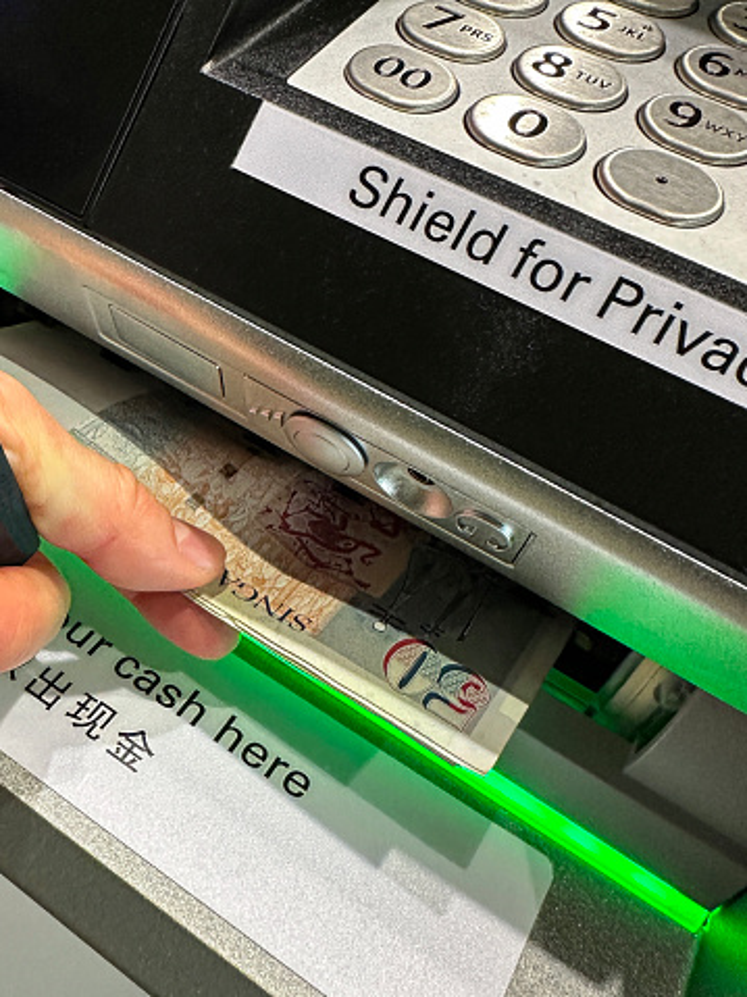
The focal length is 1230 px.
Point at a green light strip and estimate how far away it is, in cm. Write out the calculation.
Position in the image: (494, 791)
Endpoints: (240, 646), (706, 921)
Size in the image = sqrt((706 - 240)^2 + (921 - 646)^2) = 541 px
Physical size: about 12.6 cm
Depth = focal length * physical size / size in the image = 1230 * 12.6 / 541 = 28.6 cm
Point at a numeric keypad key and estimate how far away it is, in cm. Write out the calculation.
Position in the image: (527, 130)
Endpoints: (467, 113), (585, 146)
Size in the image = sqrt((585 - 467)^2 + (146 - 113)^2) = 123 px
Physical size: about 2.2 cm
Depth = focal length * physical size / size in the image = 1230 * 2.2 / 123 = 22.0 cm
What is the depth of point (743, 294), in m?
0.207
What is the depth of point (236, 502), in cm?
27.7
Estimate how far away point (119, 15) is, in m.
0.234
